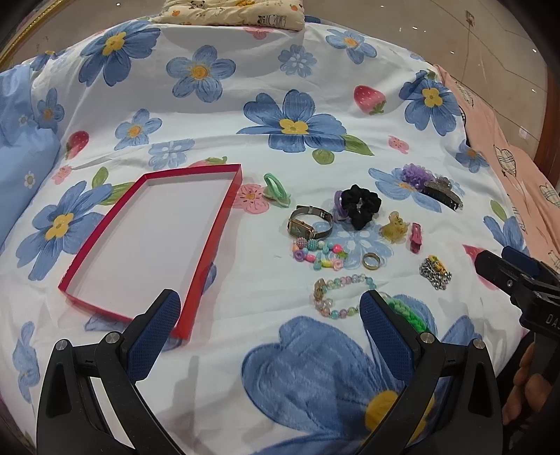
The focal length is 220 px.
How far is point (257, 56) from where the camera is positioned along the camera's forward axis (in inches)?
17.61

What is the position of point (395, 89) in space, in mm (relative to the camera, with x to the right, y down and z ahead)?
(411, -460, 504)

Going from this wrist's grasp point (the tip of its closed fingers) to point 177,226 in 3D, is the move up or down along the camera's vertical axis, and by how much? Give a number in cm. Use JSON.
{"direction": "up", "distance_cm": 4.0}

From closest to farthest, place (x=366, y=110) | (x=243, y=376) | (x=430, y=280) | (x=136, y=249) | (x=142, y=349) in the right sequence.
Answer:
1. (x=142, y=349)
2. (x=243, y=376)
3. (x=430, y=280)
4. (x=136, y=249)
5. (x=366, y=110)

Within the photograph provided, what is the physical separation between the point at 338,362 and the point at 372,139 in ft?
1.806

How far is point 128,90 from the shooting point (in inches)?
15.71

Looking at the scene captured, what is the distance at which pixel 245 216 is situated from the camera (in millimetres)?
300

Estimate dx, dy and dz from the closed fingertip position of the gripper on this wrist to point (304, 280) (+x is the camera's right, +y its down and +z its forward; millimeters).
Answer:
(37, 18, 90)

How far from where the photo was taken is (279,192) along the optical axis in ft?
1.045

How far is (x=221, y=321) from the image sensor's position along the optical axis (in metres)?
0.183

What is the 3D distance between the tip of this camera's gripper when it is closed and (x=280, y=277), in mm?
96

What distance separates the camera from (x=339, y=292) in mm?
203

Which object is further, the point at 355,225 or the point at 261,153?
the point at 261,153

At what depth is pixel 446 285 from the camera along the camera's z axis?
20.2 cm

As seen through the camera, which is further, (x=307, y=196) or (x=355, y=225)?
(x=307, y=196)

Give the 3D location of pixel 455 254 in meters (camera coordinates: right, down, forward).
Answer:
(0.275, 0.037, 0.231)

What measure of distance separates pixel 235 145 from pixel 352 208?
0.299 metres

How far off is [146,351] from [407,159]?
2.077ft

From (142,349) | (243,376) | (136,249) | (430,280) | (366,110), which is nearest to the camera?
(142,349)

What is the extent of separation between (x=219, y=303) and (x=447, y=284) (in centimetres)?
27.8

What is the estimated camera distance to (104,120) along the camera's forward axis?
42.8 cm

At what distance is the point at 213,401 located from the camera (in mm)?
121

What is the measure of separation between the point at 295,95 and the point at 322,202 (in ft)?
1.290

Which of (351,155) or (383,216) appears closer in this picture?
(383,216)

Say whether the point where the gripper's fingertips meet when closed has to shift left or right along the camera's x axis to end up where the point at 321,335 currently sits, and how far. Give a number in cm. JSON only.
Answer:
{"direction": "right", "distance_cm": 4.2}

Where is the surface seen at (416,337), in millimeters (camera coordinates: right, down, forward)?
(58, 42, 63)

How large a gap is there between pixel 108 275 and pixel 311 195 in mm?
320
